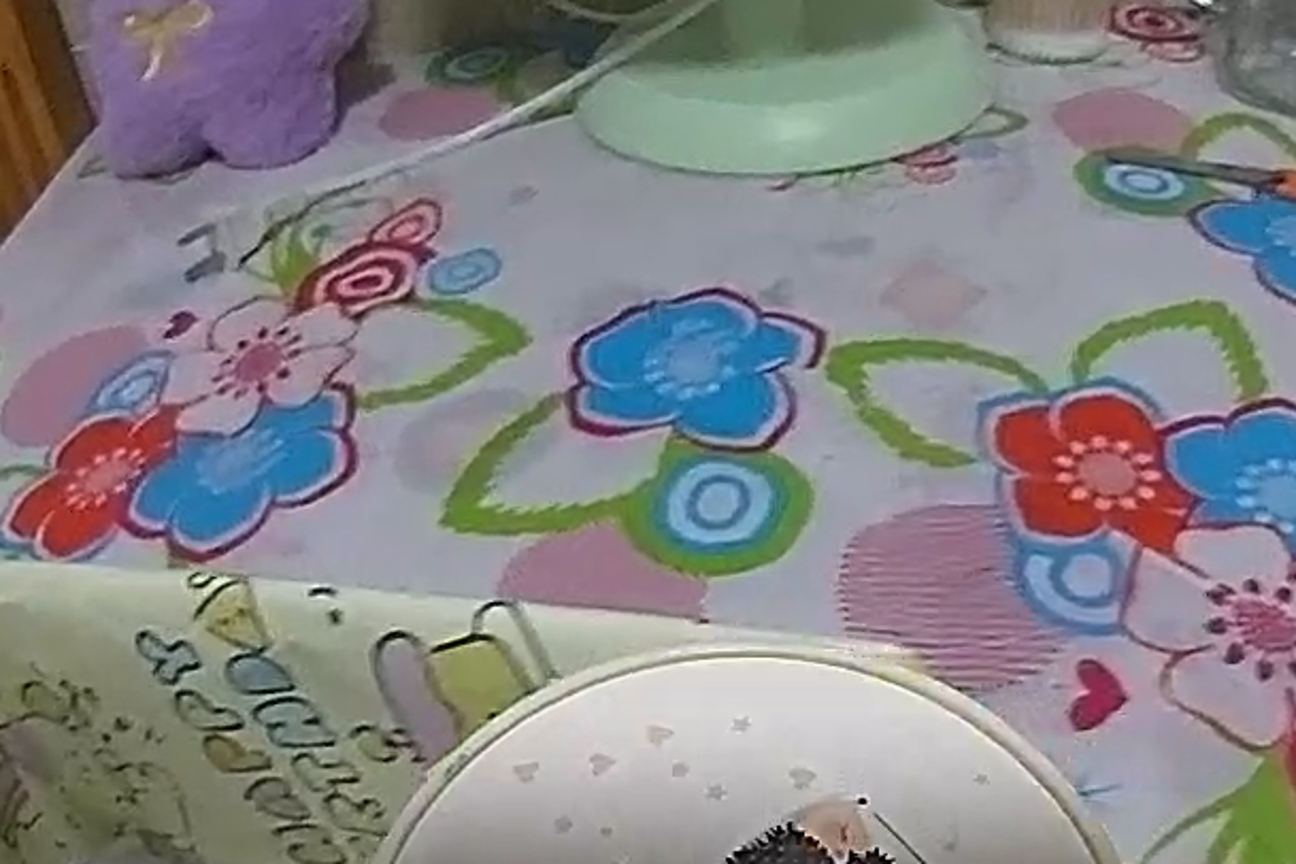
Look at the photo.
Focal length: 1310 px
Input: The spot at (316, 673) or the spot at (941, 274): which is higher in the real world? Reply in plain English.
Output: The spot at (316, 673) is higher.
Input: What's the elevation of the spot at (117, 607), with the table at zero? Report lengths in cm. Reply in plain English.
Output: It's 9.5 cm up.
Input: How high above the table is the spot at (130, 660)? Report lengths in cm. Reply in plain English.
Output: It's 8.6 cm up.
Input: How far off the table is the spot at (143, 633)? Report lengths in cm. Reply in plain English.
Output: Its height is 9.1 cm.
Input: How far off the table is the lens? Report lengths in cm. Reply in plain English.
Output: It's 22.6 cm up.
